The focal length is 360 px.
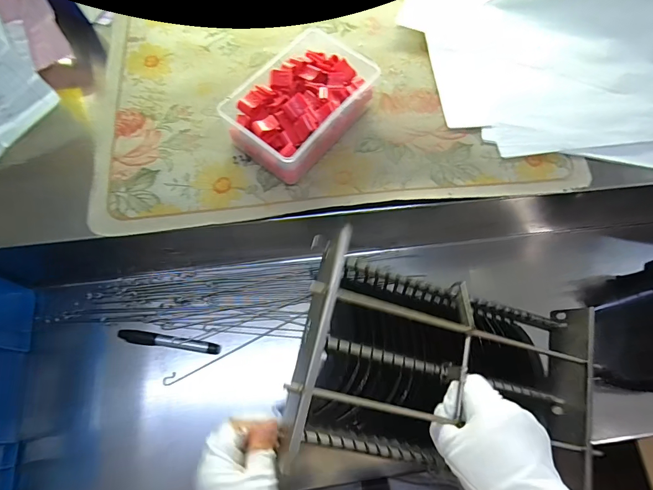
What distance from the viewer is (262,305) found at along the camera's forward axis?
0.53 meters

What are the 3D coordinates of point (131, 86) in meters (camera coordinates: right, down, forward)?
(-0.265, -0.215, 0.491)

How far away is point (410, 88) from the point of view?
1.645ft

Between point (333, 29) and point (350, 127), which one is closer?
point (350, 127)

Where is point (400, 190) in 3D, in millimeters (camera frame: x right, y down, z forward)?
(89, -65, 435)

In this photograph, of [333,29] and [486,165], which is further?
[333,29]

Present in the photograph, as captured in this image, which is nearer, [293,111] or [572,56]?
[293,111]

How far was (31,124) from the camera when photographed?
450mm

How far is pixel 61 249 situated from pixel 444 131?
21.38 inches

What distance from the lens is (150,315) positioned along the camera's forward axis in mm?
520

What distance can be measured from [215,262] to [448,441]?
38.6 cm

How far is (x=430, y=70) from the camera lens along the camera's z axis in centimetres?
51.4

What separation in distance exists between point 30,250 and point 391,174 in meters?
0.48

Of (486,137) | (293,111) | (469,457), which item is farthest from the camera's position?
(486,137)

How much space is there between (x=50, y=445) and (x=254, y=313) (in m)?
0.36

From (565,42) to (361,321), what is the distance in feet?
1.71

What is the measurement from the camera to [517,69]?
56.8 centimetres

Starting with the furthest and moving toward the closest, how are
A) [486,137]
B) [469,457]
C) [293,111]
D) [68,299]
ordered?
[68,299]
[486,137]
[293,111]
[469,457]

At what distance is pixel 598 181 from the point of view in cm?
46.1

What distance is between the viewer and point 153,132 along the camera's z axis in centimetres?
46.2

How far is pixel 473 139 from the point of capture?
18.54 inches

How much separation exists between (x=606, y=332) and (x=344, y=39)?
59.3 centimetres

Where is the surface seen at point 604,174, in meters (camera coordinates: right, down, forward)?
(0.356, -0.090, 0.464)
